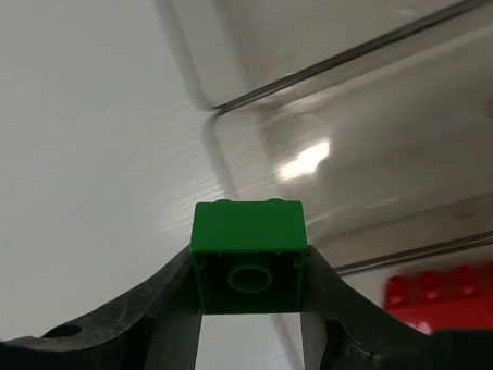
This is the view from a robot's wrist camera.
**Report the depth value at the small bright green plastic brick seen at 248,249. Measure in inches. A rough figure will do.**
5 in

**2 in wide hole, the small bright green plastic brick seen at 248,249 pass or not**
yes

